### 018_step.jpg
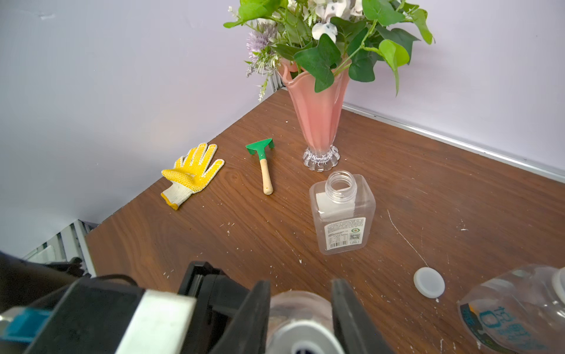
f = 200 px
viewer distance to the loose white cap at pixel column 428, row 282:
31.6 cm.
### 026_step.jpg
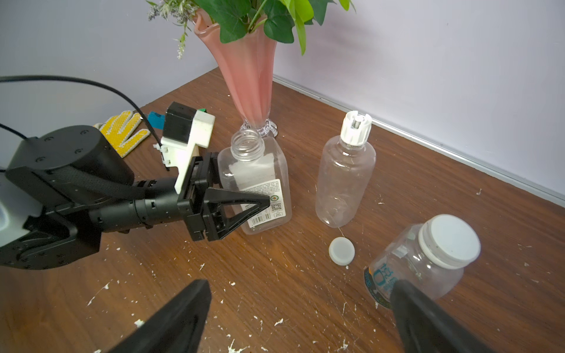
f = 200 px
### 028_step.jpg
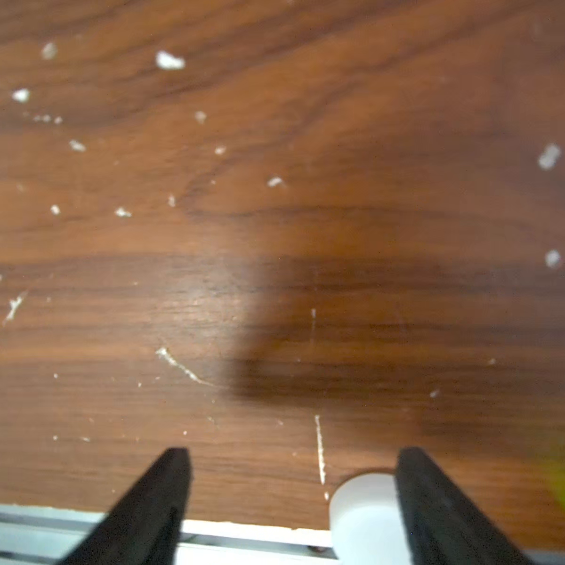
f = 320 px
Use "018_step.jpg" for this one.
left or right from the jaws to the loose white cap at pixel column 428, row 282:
Right.
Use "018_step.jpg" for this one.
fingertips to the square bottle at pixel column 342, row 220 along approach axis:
16.5 cm.
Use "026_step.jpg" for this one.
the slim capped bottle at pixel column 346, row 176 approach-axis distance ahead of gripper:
17.4 cm.
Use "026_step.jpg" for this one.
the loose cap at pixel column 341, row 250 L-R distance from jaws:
7.9 cm to the right.
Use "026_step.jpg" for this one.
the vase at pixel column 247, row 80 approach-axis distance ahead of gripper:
32.2 cm.
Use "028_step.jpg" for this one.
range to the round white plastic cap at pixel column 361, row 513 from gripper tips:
4.4 cm.
